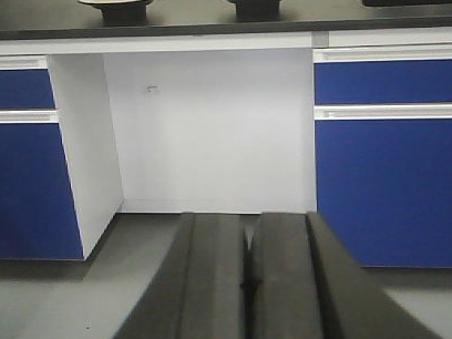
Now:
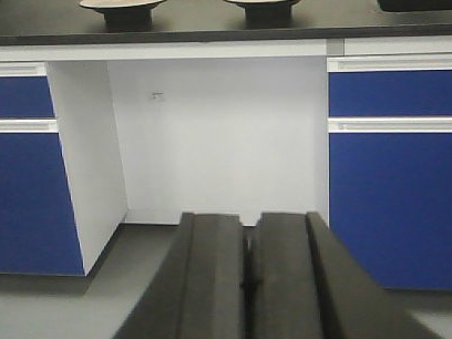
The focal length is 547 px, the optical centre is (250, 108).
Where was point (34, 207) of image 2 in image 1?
[35, 195]
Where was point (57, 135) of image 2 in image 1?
[57, 126]
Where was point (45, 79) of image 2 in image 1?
[46, 71]
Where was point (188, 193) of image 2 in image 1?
[182, 183]
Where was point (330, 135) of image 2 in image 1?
[316, 122]
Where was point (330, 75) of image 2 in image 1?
[316, 66]
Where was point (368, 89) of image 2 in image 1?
[351, 78]
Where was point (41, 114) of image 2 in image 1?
[42, 105]
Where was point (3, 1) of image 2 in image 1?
out of view
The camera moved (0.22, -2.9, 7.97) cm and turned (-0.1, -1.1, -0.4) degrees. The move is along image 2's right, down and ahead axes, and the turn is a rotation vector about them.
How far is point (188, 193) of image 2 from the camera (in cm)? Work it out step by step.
Match in image 1: (182, 183)
Lens distortion: small
With the camera's turn undone = (182, 183) rotated by (0.1, 1.1, 0.4) degrees = (192, 181)
Shift in y = 181 - 193 = -12 px
Pixels from centre = 181 - 108 = 73 px
Depth = (focal length · move down - pixels from centre · move ahead) / shift = (547 · (-2.9) - 73 · 7.97) / (-12) = (-1586.3 - 581.81) / (-12) = -2168.11 / (-12) = 180.7 cm
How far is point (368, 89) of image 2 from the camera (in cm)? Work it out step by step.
Match in image 1: (351, 78)
Lens distortion: small
With the camera's turn undone = (351, 78) rotated by (0.1, 1.1, 0.4) degrees = (362, 78)
Shift in y = 78 - 89 = -11 px
Pixels from centre = 78 - 108 = -30 px
Depth = (focal length · move down - pixels from centre · move ahead) / shift = (547 · (-2.9) - (-30) · 7.97) / (-11) = (-1586.3 - (-239.1)) / (-11) = -1347.2 / (-11) = 122.5 cm
